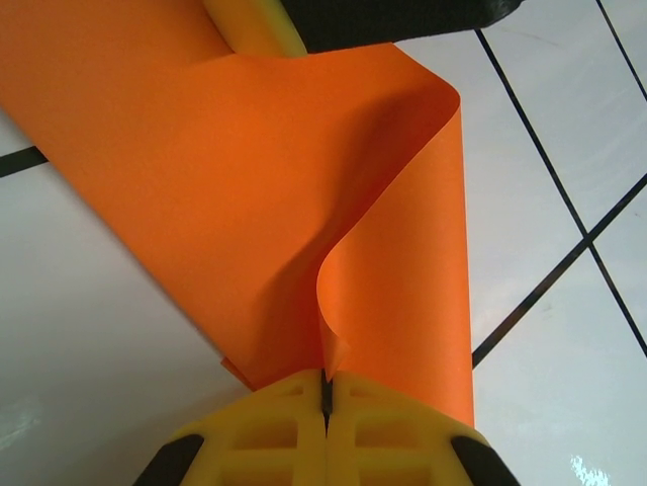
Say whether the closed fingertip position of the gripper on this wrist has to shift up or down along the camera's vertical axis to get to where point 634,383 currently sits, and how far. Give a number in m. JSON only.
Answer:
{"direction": "down", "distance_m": 0.019}

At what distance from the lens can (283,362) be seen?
0.307 feet

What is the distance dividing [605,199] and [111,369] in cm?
19.0

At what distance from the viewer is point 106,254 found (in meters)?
0.084

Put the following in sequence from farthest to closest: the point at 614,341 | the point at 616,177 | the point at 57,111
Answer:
the point at 616,177 > the point at 614,341 > the point at 57,111

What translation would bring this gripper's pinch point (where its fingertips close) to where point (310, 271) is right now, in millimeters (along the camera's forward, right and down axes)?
(7, -4, -28)

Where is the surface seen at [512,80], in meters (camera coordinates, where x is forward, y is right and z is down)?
(0.155, 0.075, -0.064)

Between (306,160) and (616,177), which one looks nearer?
(306,160)

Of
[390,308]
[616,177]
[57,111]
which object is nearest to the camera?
[57,111]

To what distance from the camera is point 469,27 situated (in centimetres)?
6.5

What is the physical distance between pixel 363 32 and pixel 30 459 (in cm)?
9.7

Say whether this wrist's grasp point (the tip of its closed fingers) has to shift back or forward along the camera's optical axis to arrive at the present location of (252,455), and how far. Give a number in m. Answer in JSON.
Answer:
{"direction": "back", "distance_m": 0.034}

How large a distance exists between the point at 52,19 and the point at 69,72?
0.038 ft

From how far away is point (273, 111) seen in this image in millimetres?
104

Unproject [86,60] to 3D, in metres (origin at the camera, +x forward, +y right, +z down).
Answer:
(0.085, -0.051, -0.040)

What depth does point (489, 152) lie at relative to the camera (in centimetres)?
14.2

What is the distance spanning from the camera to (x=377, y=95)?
12.0 cm

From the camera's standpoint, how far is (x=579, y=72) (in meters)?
0.179

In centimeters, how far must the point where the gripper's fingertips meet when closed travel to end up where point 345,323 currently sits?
1.7

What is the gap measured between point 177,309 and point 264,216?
0.029m

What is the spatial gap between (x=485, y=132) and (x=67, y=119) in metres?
0.128

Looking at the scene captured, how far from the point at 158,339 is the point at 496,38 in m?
0.161

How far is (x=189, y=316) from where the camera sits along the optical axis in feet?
0.289

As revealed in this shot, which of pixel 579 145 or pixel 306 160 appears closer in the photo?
pixel 306 160

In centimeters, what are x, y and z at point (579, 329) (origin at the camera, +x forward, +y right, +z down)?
(14.5, 9.4, 3.1)

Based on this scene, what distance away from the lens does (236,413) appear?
72 millimetres

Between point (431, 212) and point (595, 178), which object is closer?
point (431, 212)
